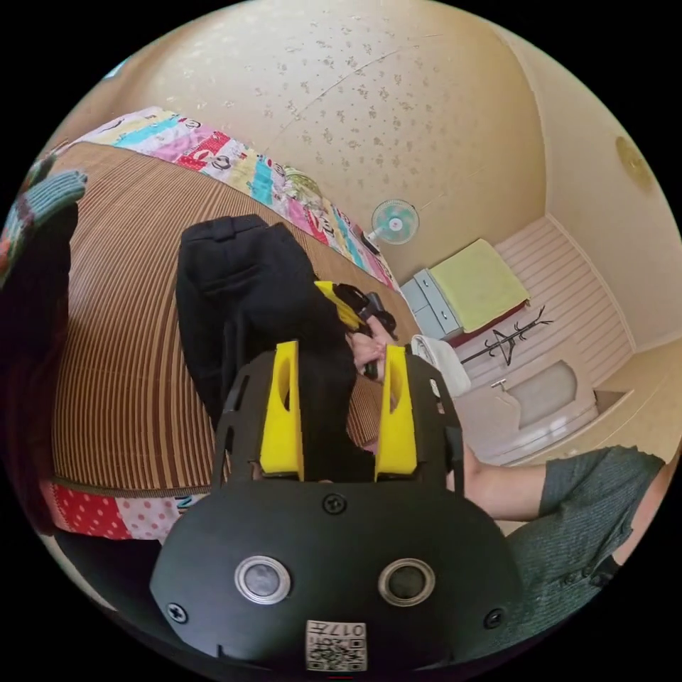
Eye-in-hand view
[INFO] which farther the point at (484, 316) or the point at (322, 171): point at (484, 316)
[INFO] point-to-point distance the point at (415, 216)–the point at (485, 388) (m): 2.16
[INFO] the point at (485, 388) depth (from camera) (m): 2.15
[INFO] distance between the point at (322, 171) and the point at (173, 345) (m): 1.57
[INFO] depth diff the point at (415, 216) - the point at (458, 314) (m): -0.82
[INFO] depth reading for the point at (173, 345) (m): 0.24
